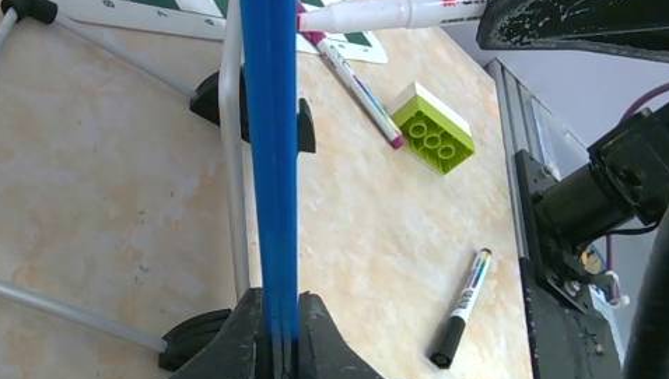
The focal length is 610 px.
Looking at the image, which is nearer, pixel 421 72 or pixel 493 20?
pixel 493 20

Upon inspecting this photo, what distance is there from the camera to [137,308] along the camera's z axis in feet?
0.74

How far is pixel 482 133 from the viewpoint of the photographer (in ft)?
2.05

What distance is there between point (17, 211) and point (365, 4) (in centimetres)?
14.5

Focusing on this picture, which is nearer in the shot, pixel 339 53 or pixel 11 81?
pixel 11 81

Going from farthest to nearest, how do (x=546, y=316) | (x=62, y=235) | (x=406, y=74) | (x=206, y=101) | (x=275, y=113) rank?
(x=406, y=74) → (x=546, y=316) → (x=206, y=101) → (x=62, y=235) → (x=275, y=113)

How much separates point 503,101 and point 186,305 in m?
0.58

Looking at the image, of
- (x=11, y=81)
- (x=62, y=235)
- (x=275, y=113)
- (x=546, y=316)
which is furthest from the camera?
(x=546, y=316)

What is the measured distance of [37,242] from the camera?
0.692 ft

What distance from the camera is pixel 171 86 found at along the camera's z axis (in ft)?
1.05

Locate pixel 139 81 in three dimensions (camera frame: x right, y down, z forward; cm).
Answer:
(-10.0, -5.5, 30.3)

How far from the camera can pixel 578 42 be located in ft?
0.58

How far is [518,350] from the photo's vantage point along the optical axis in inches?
16.53

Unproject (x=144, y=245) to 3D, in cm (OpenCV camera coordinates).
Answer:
(-7.9, 2.3, 24.6)

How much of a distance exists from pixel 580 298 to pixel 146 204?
0.41 m

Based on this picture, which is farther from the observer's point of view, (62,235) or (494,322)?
(494,322)

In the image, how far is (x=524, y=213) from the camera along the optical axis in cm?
57.0

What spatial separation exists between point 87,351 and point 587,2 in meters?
0.19

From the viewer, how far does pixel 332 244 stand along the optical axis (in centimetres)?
33.9

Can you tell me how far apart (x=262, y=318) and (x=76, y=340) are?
0.12 meters

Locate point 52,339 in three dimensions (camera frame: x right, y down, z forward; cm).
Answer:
(-9.6, 5.1, 19.4)

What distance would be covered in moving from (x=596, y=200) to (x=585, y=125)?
36.5cm

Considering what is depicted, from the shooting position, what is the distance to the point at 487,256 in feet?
1.45
